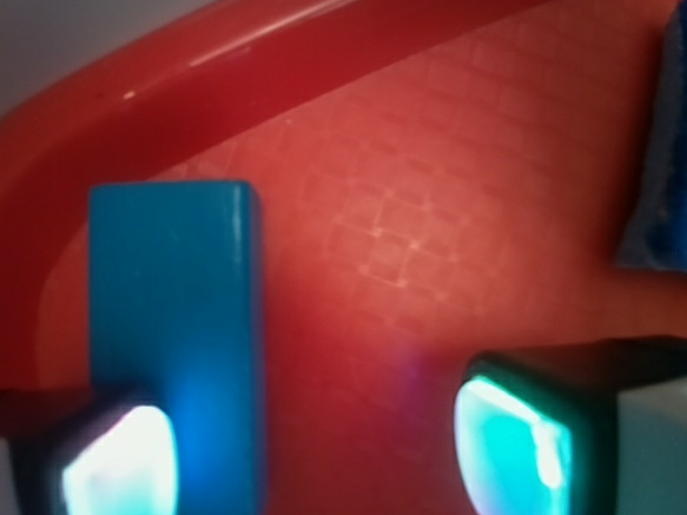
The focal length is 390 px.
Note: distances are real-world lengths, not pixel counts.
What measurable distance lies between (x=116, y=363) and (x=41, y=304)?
0.030 meters

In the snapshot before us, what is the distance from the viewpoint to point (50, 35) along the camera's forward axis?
79 mm

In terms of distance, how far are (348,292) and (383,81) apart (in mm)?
46

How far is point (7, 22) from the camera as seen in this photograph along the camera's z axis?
0.079m

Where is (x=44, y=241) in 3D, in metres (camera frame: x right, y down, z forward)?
(-0.062, -0.004, 0.074)

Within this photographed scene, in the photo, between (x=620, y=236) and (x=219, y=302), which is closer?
(x=219, y=302)

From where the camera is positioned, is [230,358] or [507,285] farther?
[507,285]

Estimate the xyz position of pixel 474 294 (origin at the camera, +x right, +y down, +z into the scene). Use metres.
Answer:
(0.028, 0.008, 0.083)

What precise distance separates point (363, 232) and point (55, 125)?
0.202 feet

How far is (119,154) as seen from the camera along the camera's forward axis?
7.3cm

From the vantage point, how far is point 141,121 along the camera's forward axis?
0.232 ft

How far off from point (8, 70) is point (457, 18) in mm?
101

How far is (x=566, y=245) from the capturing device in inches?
3.37

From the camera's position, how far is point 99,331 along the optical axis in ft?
0.205

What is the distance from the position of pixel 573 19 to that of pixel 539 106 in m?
0.025

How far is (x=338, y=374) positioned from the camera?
0.080m

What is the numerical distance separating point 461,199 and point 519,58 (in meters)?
0.036

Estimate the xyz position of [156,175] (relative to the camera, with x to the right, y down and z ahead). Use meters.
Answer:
(-0.039, -0.018, 0.080)

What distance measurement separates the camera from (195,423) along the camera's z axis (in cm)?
6.2

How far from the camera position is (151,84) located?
0.067m

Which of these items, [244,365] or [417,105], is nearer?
[244,365]
